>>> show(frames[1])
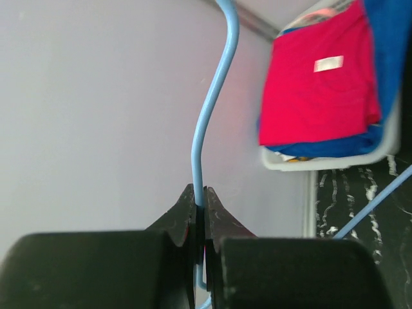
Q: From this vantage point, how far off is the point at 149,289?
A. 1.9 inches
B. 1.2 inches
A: B
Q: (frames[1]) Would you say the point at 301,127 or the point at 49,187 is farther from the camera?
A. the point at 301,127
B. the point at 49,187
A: A
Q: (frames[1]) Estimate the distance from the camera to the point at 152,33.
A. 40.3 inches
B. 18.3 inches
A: B
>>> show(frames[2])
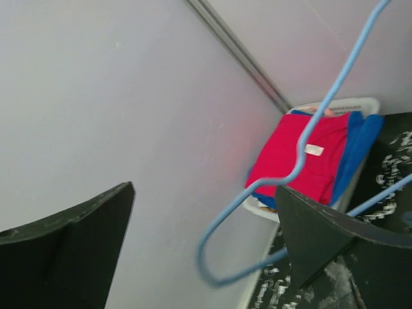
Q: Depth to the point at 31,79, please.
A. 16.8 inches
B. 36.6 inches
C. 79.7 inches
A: A
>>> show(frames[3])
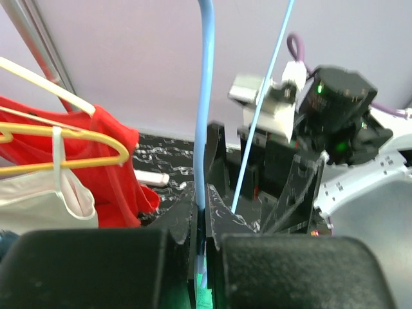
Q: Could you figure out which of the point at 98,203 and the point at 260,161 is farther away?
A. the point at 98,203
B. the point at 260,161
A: A
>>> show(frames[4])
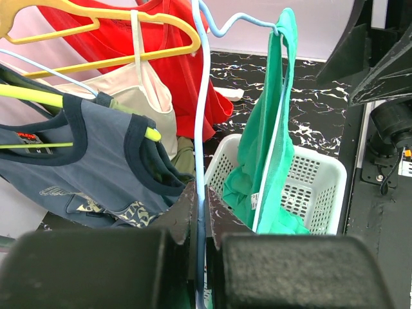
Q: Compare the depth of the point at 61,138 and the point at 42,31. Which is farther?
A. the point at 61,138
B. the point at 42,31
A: B
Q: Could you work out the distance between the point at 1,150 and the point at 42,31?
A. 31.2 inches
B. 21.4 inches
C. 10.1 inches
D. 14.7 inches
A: D
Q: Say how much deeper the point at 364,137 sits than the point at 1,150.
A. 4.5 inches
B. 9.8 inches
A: B
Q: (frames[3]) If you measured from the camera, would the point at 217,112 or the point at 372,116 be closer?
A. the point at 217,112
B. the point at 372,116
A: B
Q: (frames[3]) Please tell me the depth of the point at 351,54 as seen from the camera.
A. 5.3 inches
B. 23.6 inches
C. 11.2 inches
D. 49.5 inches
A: B
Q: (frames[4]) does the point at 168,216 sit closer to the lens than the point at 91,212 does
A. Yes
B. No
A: A
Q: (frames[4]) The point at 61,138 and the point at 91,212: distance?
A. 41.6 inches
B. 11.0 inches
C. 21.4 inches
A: B
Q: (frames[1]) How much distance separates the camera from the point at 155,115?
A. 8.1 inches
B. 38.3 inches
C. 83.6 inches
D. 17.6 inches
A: D
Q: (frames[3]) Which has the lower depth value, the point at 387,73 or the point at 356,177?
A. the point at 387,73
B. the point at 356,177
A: B
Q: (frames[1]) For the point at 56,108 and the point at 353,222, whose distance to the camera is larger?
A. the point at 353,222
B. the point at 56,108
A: A
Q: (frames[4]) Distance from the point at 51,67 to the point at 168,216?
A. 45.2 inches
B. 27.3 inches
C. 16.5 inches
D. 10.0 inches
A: B
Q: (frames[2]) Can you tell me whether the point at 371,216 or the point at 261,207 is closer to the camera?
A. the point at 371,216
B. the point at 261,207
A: A
